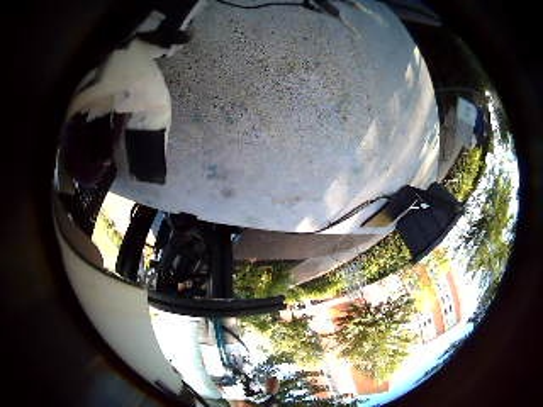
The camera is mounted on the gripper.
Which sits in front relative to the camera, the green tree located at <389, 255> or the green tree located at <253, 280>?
green tree located at <253, 280>
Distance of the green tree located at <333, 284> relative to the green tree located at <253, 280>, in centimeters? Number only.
395.5
